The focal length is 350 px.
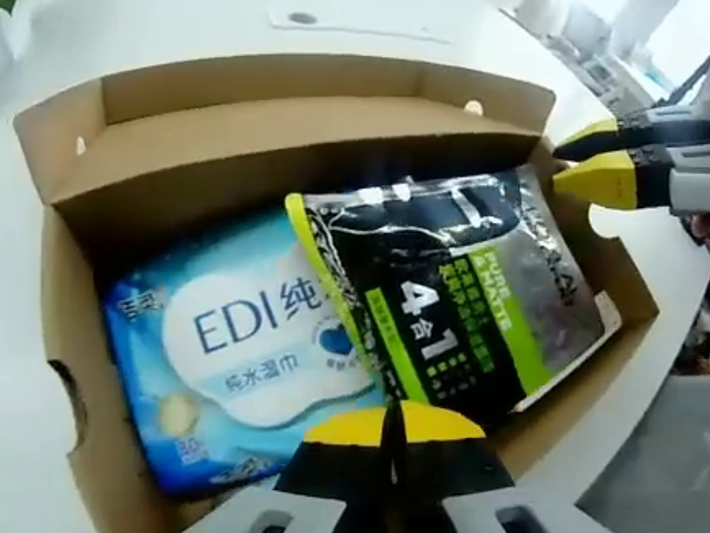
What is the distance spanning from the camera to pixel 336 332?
147 mm

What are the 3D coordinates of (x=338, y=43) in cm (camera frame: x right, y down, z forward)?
(-2.8, -27.5, 36.6)

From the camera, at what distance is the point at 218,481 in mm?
121

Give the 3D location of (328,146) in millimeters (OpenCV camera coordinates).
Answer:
(-12, -53, 147)

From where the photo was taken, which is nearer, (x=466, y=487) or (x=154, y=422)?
(x=466, y=487)

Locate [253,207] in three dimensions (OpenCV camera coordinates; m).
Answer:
(-0.049, -0.027, 0.158)

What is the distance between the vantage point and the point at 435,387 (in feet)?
0.427

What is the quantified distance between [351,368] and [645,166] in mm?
165

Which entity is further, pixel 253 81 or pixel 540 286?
pixel 253 81

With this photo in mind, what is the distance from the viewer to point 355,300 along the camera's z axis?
140 mm

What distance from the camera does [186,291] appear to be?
145 millimetres

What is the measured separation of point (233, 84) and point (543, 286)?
0.260 metres

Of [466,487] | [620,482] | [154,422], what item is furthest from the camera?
[620,482]

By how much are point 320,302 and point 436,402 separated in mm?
65

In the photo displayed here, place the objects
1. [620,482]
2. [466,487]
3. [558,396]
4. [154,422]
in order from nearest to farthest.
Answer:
[466,487] < [154,422] < [558,396] < [620,482]

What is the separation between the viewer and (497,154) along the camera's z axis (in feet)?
0.676

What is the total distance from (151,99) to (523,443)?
31.4cm

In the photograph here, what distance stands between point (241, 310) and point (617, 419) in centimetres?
30.1

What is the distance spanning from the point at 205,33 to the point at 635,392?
1.974ft

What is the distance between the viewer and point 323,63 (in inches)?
10.21

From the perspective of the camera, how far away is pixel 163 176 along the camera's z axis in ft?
0.389

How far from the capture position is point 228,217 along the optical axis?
0.510 feet

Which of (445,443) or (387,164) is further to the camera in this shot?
(387,164)
